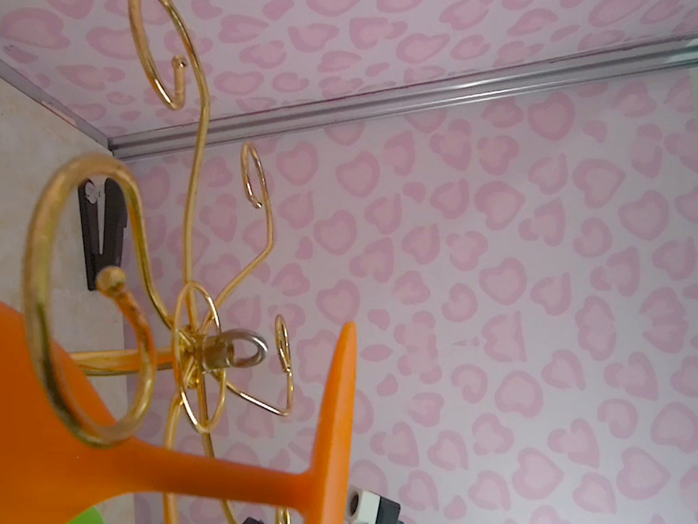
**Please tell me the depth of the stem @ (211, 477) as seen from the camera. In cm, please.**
The camera is 10.2cm from the stem @ (211, 477).

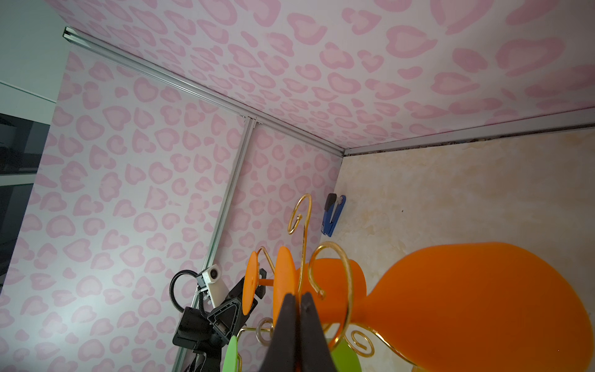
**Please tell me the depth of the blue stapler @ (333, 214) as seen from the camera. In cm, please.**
The camera is 75.8cm from the blue stapler @ (333, 214).

